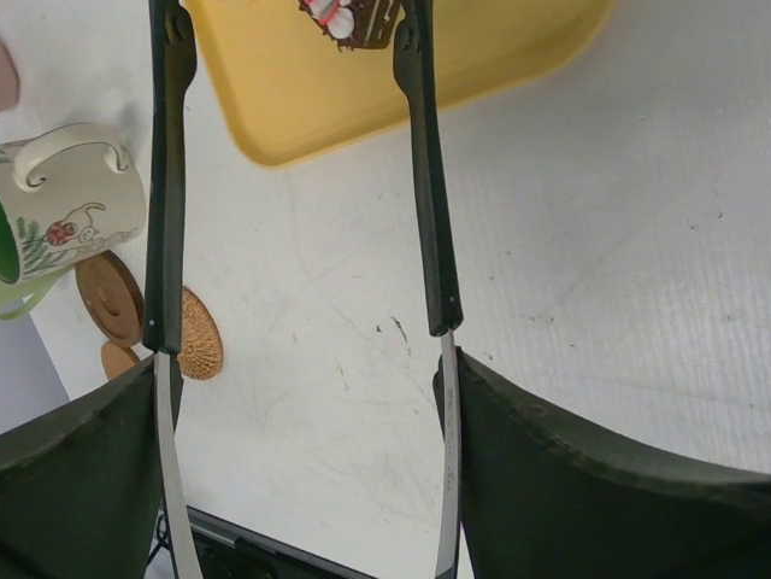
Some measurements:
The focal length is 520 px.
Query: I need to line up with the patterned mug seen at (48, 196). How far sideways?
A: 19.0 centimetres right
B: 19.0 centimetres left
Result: B
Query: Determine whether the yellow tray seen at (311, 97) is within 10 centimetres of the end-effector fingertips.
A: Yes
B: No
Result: B
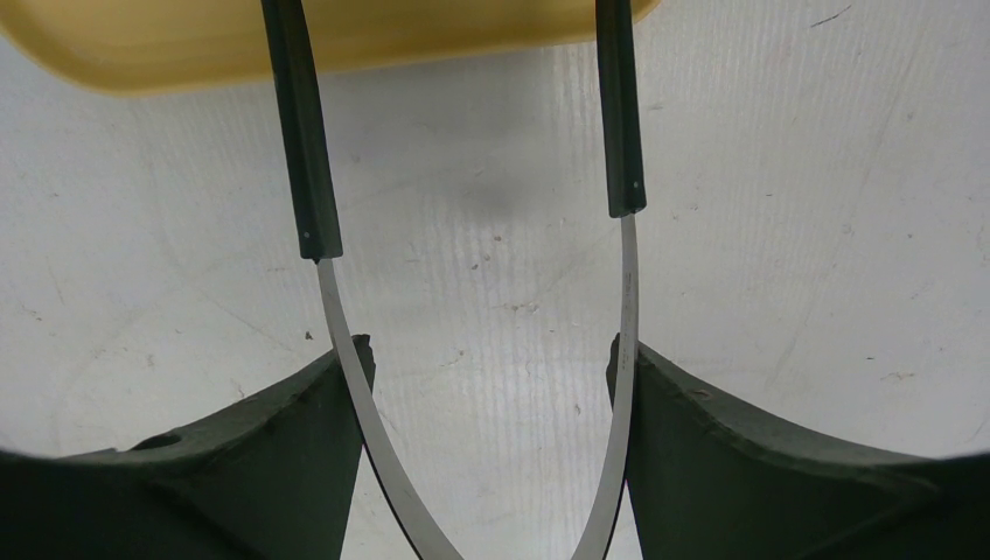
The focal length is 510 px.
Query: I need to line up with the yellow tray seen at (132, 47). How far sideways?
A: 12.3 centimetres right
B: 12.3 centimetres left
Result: B
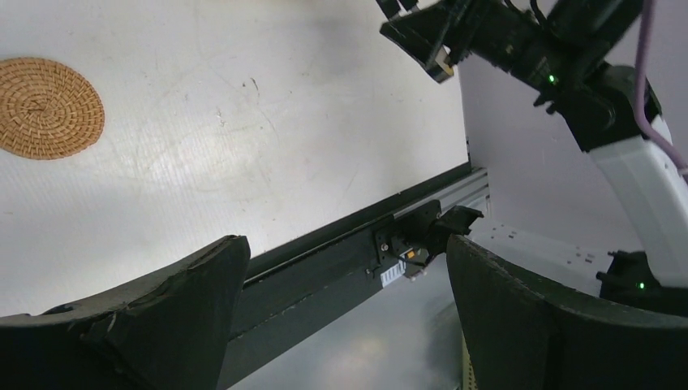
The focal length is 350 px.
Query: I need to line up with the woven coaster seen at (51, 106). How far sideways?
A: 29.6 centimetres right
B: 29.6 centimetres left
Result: B
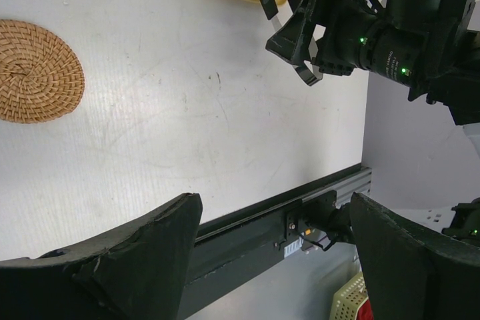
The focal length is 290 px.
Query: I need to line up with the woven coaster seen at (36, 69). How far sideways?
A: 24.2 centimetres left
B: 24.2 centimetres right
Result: A
